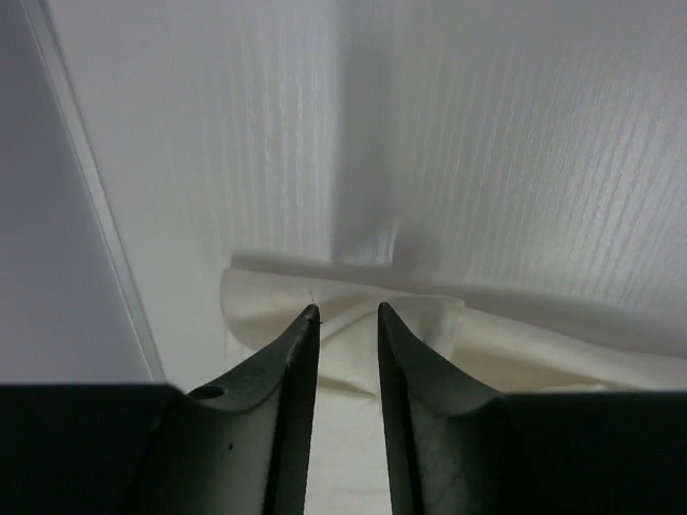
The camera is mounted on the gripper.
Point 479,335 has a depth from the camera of 16.3 centimetres.
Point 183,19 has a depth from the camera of 12.9 centimetres.
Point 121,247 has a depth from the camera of 18.7 centimetres.
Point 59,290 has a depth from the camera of 21.5 centimetres.
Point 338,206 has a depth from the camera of 15.1 centimetres.
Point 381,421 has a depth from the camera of 20.5 centimetres.
